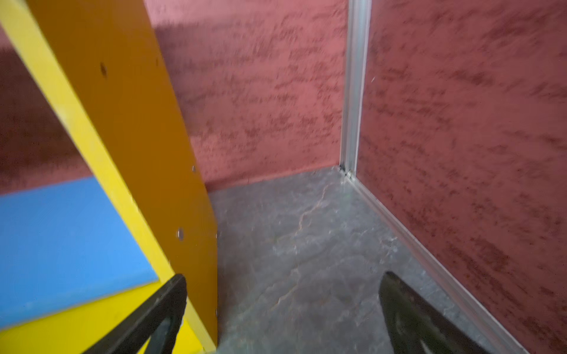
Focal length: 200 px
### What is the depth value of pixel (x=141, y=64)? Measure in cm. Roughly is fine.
20

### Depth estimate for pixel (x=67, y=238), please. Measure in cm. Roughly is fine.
21

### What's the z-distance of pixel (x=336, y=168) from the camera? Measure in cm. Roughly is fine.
53

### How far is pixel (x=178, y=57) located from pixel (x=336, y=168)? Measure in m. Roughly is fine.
0.42

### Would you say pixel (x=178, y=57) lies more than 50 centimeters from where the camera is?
Nope.

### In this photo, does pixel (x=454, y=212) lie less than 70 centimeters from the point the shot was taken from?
Yep.

